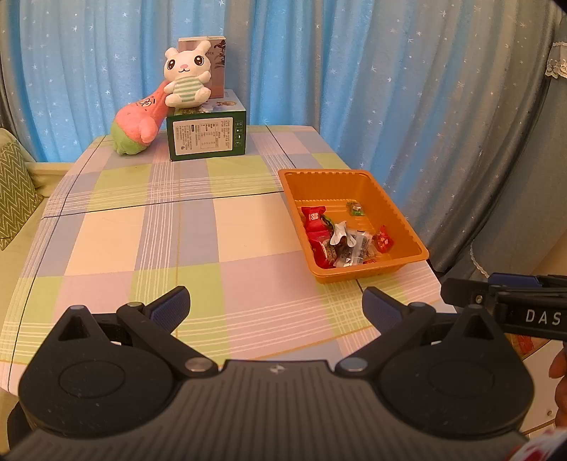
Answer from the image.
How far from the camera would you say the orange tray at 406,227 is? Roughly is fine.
roughly 0.45 meters
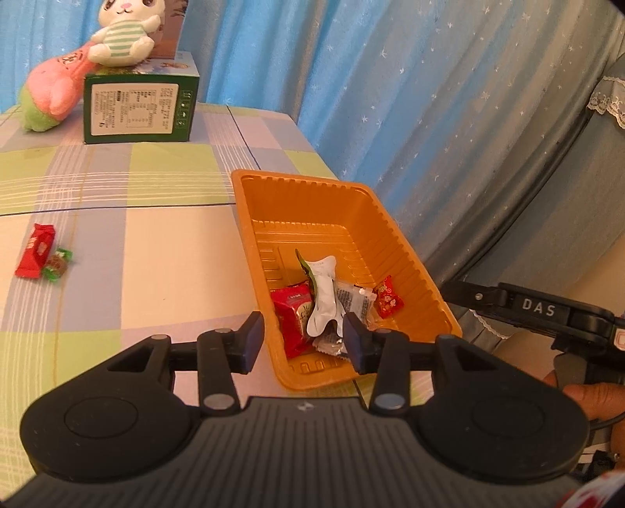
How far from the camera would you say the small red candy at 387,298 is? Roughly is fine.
roughly 0.35 meters
